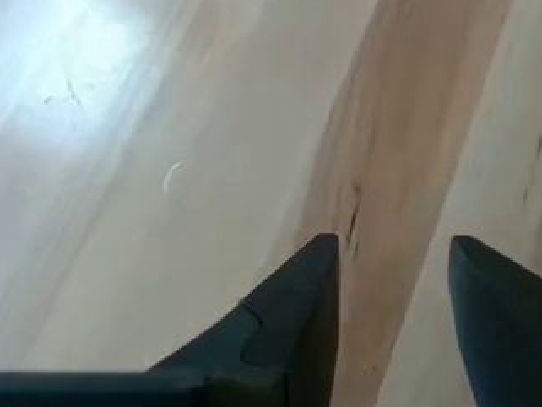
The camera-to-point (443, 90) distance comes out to 0.157 metres.
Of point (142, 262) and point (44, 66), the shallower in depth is point (142, 262).
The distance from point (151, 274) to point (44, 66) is 0.113 metres.
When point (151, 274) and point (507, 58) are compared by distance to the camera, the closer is point (507, 58).
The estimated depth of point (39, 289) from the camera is 0.193 metres.
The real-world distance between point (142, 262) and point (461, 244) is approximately 0.110 metres.
